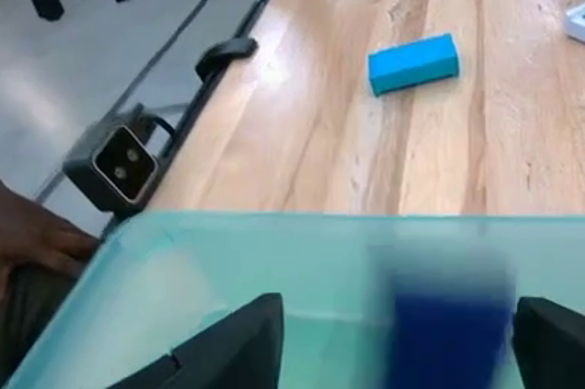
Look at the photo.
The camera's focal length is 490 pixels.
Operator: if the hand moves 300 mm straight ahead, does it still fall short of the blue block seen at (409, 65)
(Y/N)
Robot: N
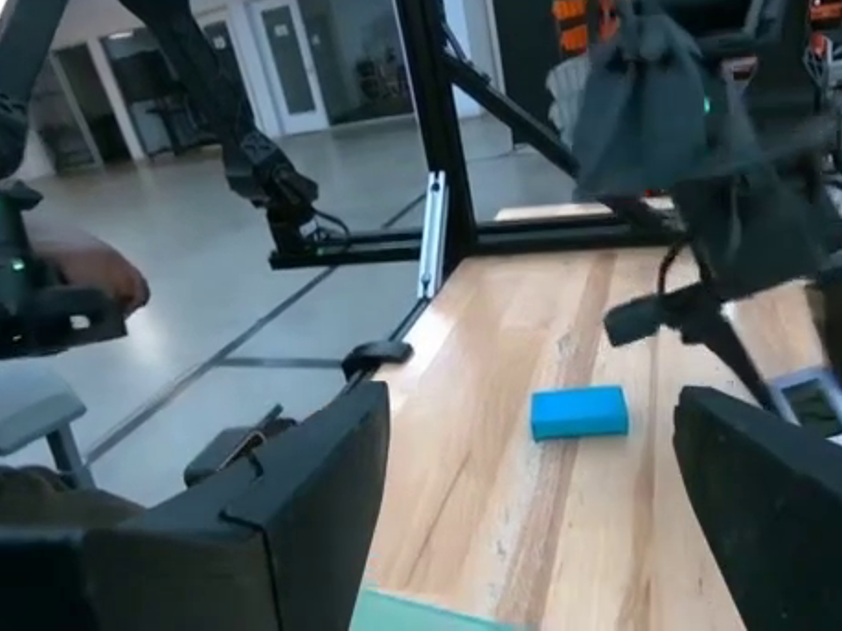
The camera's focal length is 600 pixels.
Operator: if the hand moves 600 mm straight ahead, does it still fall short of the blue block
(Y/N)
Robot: N
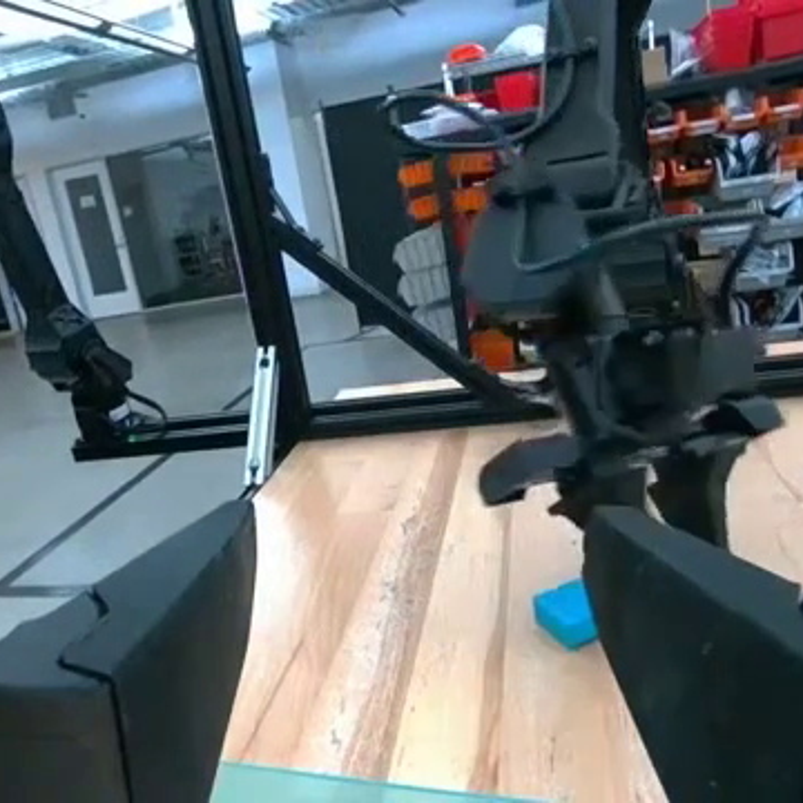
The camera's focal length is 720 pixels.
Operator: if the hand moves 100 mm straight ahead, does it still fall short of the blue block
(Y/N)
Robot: Y
